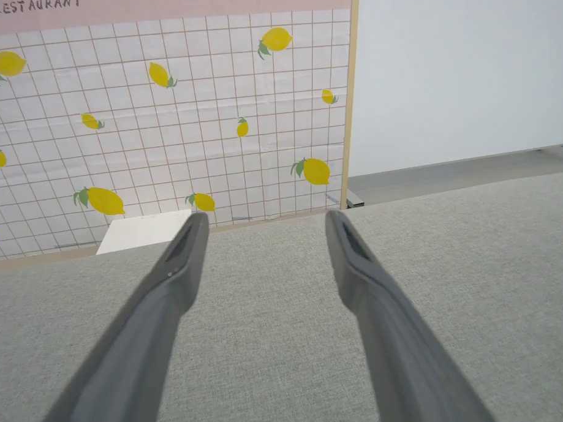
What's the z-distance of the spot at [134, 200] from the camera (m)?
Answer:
Maybe 0.775 m.
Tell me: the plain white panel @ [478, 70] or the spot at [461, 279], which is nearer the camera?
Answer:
The spot at [461, 279] is nearer.
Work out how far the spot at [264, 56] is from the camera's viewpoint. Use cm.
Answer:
Estimated at 68.9 cm.
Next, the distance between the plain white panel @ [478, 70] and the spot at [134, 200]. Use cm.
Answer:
It comes to 122.3 cm.
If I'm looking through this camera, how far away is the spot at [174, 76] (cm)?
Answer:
The spot at [174, 76] sits about 65.7 cm away.
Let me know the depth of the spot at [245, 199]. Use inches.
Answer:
That's 33.9 in.
